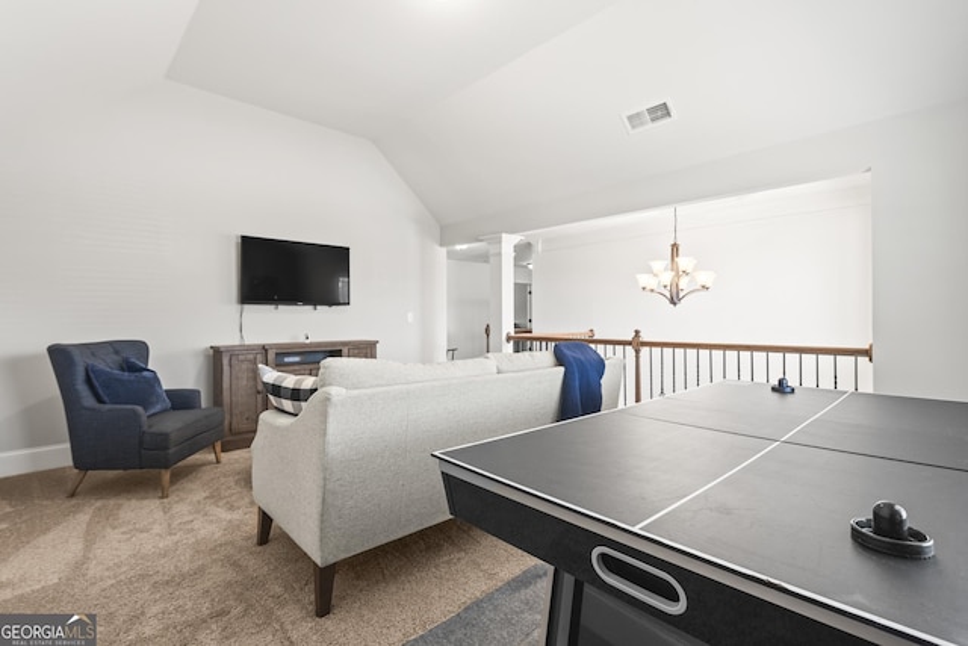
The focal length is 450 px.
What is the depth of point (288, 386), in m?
2.059
